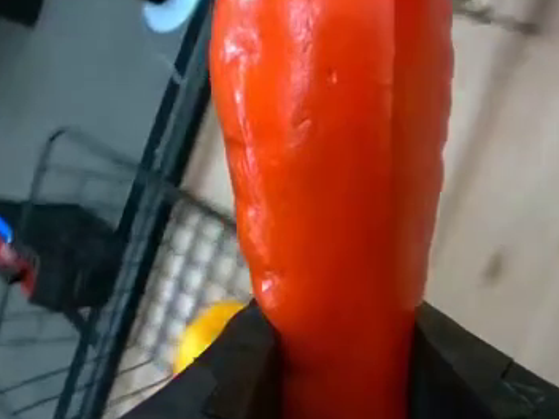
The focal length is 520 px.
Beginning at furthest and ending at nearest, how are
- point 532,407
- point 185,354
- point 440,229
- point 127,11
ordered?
point 127,11, point 185,354, point 440,229, point 532,407

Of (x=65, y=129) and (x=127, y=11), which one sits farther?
(x=65, y=129)

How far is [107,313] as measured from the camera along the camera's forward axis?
495mm

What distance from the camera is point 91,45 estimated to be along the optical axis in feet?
6.94

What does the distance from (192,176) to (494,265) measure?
0.27m

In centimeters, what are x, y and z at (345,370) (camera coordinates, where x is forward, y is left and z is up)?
(8.3, -1.1, -2.6)

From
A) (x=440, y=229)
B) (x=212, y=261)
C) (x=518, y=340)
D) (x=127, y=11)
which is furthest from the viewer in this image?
(x=127, y=11)

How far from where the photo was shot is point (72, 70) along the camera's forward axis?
218.4 centimetres

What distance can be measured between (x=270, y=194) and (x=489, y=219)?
0.848 feet

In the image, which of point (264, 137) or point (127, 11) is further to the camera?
point (127, 11)

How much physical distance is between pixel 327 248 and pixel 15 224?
5.843 feet

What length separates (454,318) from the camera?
31.1 cm

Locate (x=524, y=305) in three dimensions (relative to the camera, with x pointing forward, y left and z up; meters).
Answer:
(0.288, -0.140, -0.055)

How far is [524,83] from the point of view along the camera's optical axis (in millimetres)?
300

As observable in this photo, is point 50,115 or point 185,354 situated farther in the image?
point 50,115

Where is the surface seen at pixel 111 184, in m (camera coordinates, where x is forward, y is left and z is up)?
(1.952, 0.628, 0.092)

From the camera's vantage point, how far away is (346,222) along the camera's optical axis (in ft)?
0.25

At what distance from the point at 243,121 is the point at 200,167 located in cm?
38.6

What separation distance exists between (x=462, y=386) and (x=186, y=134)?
41.8 cm

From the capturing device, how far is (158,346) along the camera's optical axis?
18.55 inches

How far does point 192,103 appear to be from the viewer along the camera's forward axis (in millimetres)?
455

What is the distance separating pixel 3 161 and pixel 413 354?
9.083ft

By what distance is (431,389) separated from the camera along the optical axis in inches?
3.05
